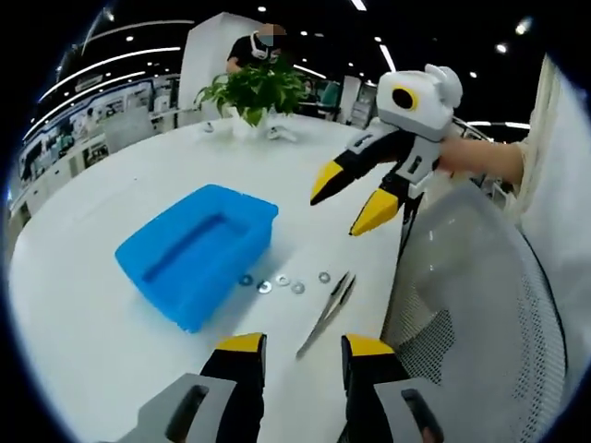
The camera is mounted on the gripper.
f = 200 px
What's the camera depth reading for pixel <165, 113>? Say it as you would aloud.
sixty-seven inches
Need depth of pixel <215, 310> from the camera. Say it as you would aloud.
seven inches
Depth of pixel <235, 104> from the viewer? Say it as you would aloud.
twenty inches
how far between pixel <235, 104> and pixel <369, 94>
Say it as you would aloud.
two hundred twenty-three inches
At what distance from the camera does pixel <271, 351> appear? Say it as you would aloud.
six inches
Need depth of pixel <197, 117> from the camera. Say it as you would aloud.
eighty-one inches
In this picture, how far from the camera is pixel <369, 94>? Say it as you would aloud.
one hundred sixty-seven inches
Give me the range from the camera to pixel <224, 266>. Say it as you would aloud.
six inches
